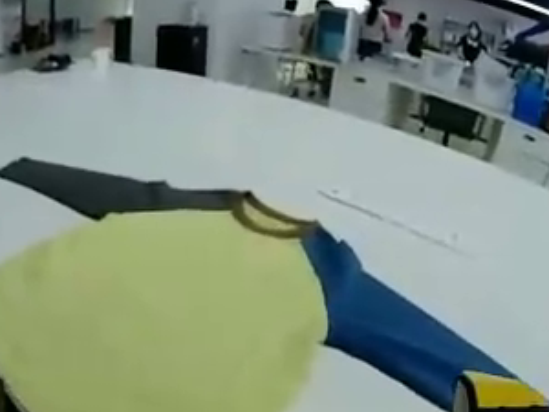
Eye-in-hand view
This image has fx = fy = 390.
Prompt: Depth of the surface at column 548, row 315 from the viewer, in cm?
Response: around 46 cm

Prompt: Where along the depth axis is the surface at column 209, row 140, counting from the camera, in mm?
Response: around 861 mm

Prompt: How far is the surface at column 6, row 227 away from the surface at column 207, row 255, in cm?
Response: around 30 cm

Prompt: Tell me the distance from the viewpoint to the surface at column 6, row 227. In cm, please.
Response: around 46 cm

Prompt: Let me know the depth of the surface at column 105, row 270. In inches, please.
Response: around 17 in

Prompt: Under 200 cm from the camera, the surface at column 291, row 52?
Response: no

